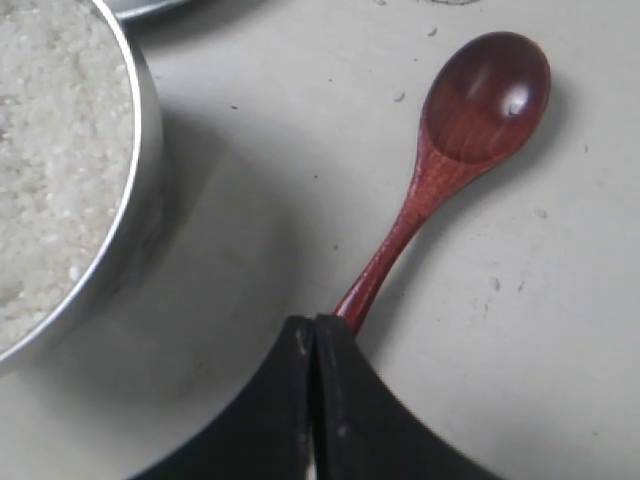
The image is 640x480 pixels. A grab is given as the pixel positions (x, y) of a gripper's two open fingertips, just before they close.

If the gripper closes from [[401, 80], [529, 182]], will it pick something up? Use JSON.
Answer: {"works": true}

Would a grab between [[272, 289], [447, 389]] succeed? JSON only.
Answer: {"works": false, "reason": "slips"}

